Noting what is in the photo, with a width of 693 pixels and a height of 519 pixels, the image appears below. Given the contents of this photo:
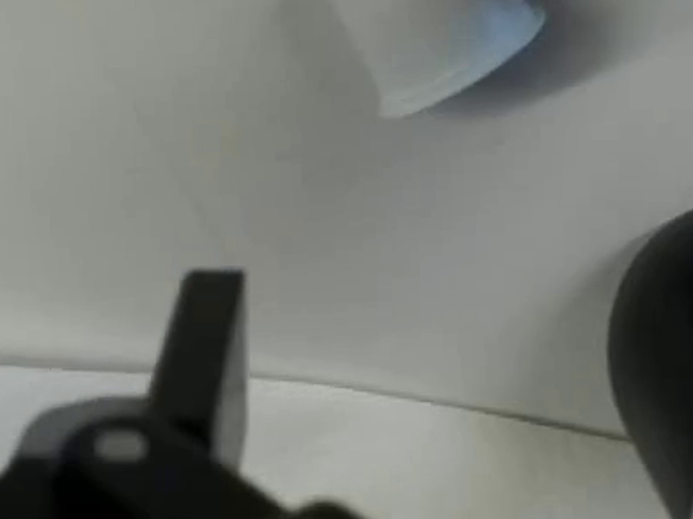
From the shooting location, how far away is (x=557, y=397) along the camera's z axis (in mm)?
429

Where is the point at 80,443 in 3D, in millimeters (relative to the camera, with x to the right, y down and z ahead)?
(-24, 16, 116)

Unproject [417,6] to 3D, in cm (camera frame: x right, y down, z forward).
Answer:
(1.7, -6.2, 31.6)

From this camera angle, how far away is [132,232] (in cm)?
38.9

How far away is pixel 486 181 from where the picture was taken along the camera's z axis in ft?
1.264

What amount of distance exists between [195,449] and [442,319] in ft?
0.976

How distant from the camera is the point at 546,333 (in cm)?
41.5

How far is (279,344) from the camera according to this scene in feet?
1.356

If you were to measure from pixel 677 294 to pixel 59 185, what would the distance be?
0.180 m

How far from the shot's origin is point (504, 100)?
0.372 meters

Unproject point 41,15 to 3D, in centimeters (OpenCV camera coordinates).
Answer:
(-8.4, -6.7, 35.2)

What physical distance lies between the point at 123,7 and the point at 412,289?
0.408ft

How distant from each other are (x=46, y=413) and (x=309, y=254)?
9.2 centimetres

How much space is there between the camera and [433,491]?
0.444 m

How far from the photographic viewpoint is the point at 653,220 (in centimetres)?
39.4

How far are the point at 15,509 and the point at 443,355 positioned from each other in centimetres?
30.8

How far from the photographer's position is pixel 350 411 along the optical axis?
1.394ft

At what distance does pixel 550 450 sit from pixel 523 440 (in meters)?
0.011
